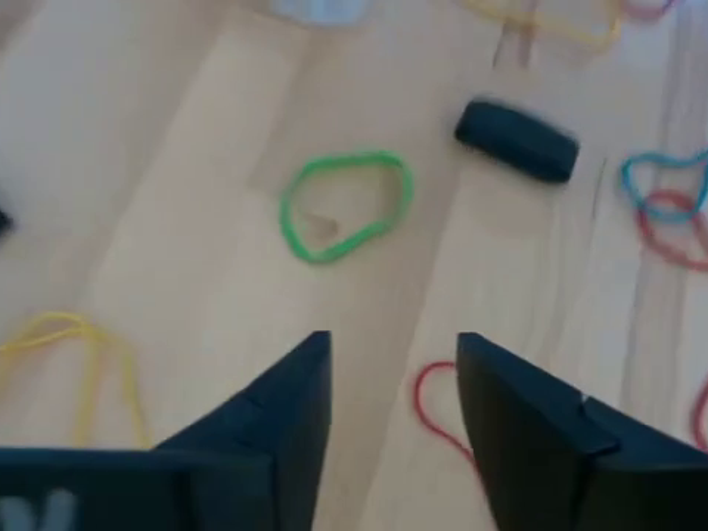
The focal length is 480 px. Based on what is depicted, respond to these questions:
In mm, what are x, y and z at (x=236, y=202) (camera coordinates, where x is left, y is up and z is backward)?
(55, 29, -220)

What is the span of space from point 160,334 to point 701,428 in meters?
0.238

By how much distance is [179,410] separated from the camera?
0.627 feet

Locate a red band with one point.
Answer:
(438, 416)

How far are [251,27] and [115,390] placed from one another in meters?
0.192

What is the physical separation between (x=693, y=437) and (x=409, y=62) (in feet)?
0.726

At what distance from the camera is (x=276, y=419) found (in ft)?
0.212

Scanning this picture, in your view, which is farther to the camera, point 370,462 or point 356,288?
point 356,288

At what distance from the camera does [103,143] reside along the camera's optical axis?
0.222 meters

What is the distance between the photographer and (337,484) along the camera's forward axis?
0.189 m

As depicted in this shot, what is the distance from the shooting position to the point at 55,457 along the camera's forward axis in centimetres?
3.4

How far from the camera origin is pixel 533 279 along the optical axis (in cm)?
22.4

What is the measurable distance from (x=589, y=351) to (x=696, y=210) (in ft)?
0.322

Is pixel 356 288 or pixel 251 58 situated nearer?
pixel 356 288

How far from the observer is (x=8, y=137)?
21.8 centimetres

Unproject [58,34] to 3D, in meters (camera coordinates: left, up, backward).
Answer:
(0.151, 0.118, -0.237)

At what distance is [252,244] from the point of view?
0.215m

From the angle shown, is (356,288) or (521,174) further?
(521,174)
